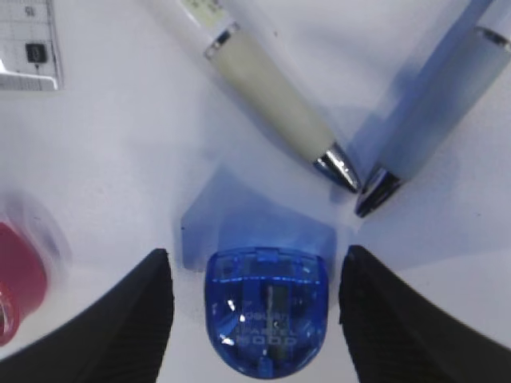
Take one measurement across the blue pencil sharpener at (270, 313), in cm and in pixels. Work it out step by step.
Actual span ≈ 3.6 cm
Opposite edges: (205, 313), (326, 313)
Apparent span = 326 - 205 = 121 px
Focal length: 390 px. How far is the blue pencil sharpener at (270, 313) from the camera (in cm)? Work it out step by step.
Distance = focal length × actual span / apparent span = 390 × 3.6 / 121 = 11.6 cm
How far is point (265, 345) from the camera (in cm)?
11.7
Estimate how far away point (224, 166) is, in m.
0.118
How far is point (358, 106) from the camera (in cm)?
10.9
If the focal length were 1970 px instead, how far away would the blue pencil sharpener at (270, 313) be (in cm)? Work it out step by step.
Distance = focal length × actual span / apparent span = 1970 × 3.6 / 121 = 58.6 cm
